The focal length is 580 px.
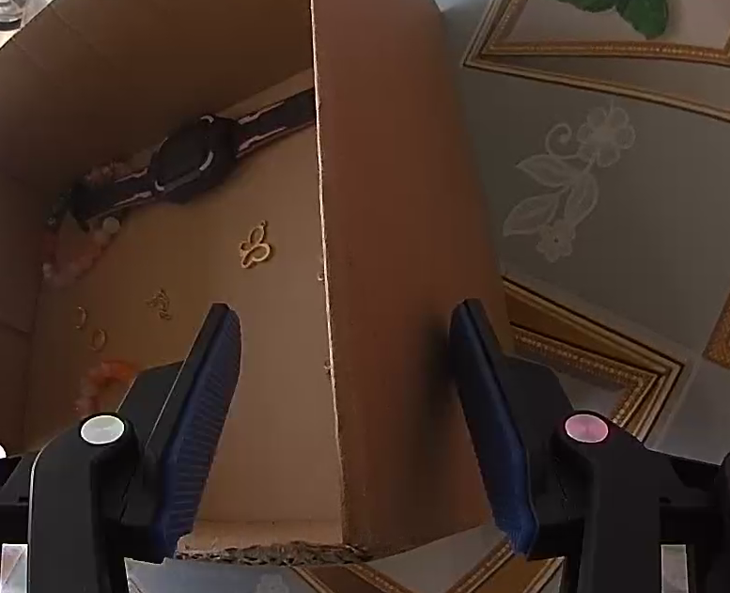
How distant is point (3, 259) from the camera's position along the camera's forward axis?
1.030 ft

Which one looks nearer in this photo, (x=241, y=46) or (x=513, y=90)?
(x=513, y=90)

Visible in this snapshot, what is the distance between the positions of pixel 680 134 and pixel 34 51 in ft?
0.953

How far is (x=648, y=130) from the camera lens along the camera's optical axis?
16.6 cm

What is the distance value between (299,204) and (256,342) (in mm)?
62

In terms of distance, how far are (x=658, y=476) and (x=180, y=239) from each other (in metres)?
0.252

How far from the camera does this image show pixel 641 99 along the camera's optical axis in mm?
169

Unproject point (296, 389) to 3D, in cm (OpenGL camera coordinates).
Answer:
(-2.6, -3.6, -22.1)

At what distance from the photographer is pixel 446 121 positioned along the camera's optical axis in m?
0.189

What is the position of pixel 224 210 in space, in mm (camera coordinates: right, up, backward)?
(-67, 40, -268)

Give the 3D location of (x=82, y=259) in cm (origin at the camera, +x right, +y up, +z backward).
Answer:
(-16.8, 1.6, -31.4)

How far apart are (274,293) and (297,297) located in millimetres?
12

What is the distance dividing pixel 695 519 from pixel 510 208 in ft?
0.457

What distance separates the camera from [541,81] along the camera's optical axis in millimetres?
195

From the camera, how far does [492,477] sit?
9.0cm

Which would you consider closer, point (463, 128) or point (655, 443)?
point (655, 443)

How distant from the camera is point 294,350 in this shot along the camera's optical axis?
22.7 centimetres

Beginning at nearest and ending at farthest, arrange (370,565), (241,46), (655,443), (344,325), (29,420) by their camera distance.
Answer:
1. (344,325)
2. (655,443)
3. (370,565)
4. (241,46)
5. (29,420)

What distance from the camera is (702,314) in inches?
5.78

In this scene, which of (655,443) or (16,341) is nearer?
(655,443)

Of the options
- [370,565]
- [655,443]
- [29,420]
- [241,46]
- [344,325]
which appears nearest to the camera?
[344,325]

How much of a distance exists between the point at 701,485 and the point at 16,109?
13.56 inches

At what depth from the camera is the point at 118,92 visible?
10.62 inches
